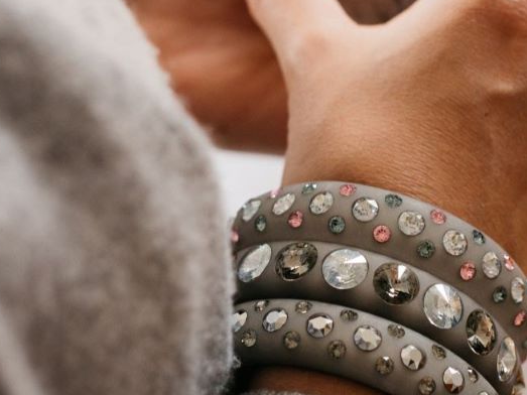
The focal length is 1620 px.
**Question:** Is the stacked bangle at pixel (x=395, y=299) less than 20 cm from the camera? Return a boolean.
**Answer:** False

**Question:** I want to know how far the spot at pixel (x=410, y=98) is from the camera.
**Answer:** 37.7 cm or so.

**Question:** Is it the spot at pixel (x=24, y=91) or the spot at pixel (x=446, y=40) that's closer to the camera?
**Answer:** Looks like the spot at pixel (x=24, y=91).

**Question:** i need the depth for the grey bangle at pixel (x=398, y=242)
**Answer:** Around 35.3 cm.

